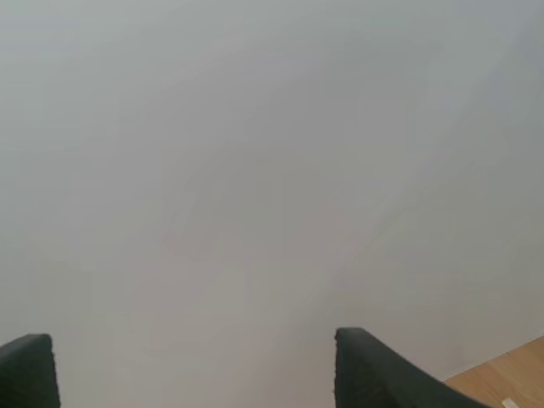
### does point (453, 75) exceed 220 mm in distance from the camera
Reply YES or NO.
YES

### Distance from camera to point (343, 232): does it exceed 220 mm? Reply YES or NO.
YES

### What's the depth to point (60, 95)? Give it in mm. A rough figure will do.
354 mm

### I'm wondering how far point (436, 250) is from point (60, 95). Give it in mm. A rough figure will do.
384 mm

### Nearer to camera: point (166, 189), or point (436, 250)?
point (166, 189)

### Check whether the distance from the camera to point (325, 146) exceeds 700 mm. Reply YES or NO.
NO

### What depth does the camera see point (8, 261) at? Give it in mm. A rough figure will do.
385 mm

